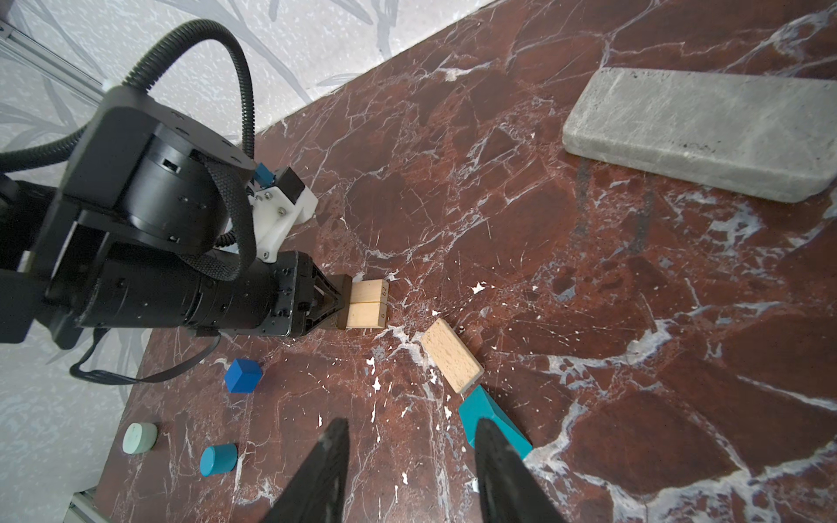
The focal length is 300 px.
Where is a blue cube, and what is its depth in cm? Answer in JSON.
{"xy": [242, 376], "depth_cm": 38.5}
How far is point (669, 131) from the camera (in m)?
0.220
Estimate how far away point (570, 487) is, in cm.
20.8
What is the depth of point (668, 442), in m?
0.191
